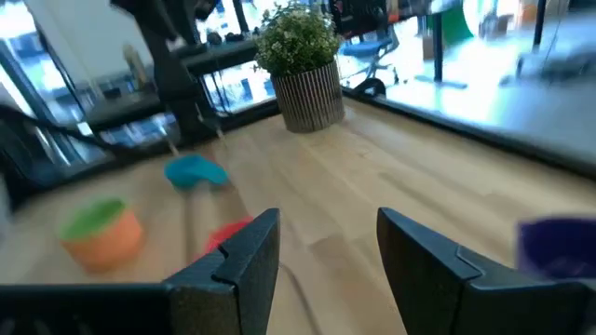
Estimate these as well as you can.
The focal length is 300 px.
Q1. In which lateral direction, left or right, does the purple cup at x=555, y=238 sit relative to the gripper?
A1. From what I can see, right.

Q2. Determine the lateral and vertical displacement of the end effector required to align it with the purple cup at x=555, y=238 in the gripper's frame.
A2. It's 17.7 cm to the right and 7.1 cm down in the gripper's frame.

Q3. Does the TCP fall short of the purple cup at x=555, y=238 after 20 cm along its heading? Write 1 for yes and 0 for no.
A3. 0

